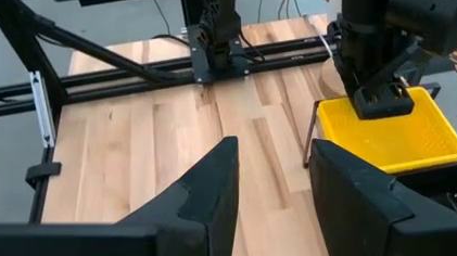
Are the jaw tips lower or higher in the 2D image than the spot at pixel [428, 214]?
The jaw tips are higher in the 2D image.
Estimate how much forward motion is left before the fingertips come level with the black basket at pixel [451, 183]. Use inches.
That'd be 10.8 inches.
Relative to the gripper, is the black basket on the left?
nope
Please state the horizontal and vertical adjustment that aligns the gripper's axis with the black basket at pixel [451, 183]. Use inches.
The gripper should go 9.8 inches to the right and 8.3 inches down.
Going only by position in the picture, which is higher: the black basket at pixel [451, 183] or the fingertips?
In the picture, the fingertips appear higher than the black basket at pixel [451, 183].
